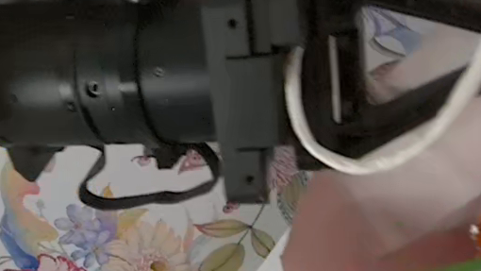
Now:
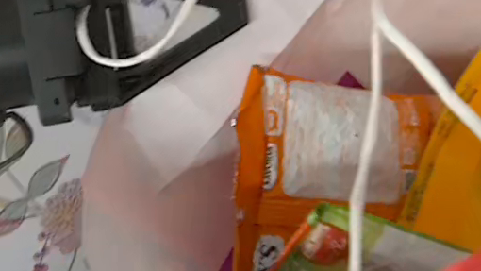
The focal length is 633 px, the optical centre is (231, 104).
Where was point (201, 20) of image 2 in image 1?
[470, 49]
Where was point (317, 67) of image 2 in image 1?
out of view
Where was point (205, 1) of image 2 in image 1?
out of view
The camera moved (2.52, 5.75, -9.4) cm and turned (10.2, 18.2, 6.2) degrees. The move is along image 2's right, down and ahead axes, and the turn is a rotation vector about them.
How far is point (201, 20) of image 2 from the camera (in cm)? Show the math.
Match in image 1: (470, 49)
Lens distortion: small, but non-square pixels can throw off triangulation
Depth ~ 32.4 cm
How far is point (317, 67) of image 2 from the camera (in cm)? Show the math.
Match in image 1: out of view, so can't triangulate
Depth ~ 34.6 cm
